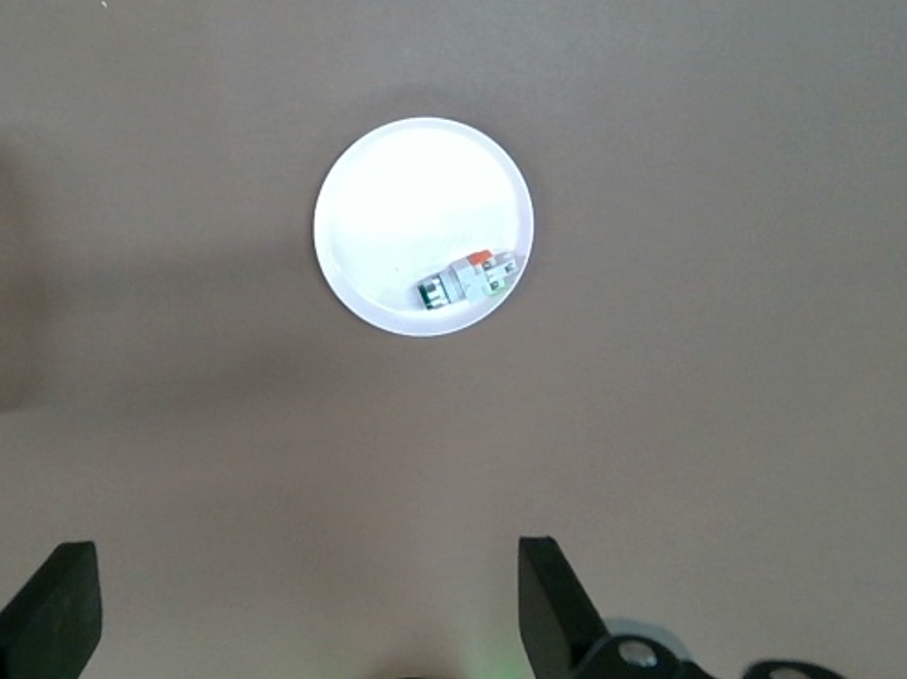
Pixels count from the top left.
Input: What's the plate at (422,194)'s width? (Unit: millimetres) Answer in a sentence.
Output: My estimate is 184 millimeters.
Input: distance camera the plate at (422,194)
(Unit: millimetres) Tell me briefly.
Output: Estimated at 607 millimeters.
